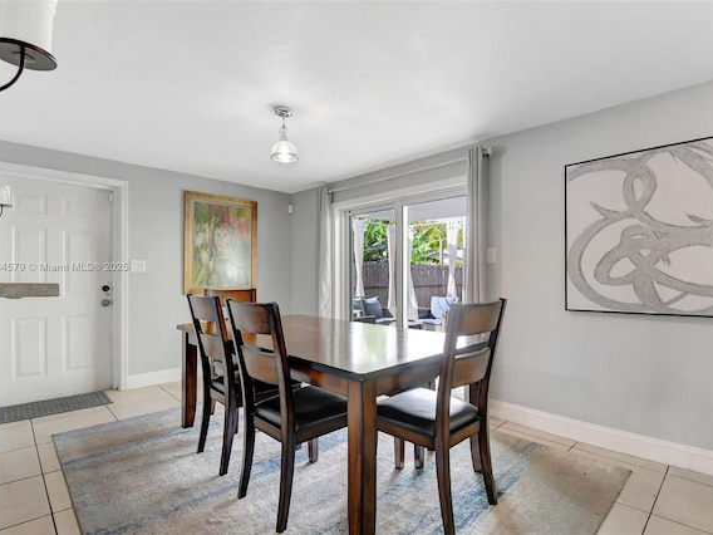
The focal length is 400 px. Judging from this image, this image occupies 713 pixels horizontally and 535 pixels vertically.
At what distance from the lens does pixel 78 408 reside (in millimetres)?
3339

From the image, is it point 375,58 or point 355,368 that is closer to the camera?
point 355,368

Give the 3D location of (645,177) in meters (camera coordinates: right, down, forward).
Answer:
(1.77, -0.55, 2.36)

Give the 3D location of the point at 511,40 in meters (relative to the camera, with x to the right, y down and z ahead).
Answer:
(0.74, -1.08, 1.85)

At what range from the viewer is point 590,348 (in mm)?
2604

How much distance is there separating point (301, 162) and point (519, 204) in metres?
2.05

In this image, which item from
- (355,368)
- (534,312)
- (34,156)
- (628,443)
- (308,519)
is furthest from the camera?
(34,156)

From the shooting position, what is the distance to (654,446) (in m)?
2.32

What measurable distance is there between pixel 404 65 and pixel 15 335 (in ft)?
12.5

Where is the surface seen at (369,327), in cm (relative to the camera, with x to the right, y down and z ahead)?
(9, 39, 259)

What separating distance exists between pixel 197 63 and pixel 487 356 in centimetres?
207

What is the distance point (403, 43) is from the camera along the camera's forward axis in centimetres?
189

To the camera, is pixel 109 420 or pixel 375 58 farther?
pixel 109 420

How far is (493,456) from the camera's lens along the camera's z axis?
2.40 metres

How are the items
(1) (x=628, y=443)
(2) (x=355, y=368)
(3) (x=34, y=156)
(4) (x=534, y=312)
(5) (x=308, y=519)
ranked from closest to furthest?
(2) (x=355, y=368) → (5) (x=308, y=519) → (1) (x=628, y=443) → (4) (x=534, y=312) → (3) (x=34, y=156)

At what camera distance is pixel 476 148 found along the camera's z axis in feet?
10.2

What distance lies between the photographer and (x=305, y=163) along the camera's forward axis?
3.90 m

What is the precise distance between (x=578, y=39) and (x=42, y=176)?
163 inches

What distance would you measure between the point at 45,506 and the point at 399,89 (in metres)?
2.86

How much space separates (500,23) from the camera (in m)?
1.73

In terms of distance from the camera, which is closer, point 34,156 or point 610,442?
point 610,442

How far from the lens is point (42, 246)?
3547 millimetres

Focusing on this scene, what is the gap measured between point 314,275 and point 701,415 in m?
3.73
